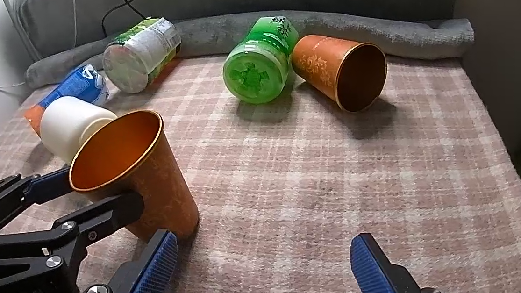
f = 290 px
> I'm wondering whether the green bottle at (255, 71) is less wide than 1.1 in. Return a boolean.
False
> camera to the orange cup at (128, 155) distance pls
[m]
It's 0.198 m away.
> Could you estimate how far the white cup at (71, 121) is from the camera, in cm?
The depth is 23.1 cm.
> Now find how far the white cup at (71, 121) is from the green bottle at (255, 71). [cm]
Just about 18.8 cm.
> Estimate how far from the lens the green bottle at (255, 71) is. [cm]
It's 27.3 cm away.
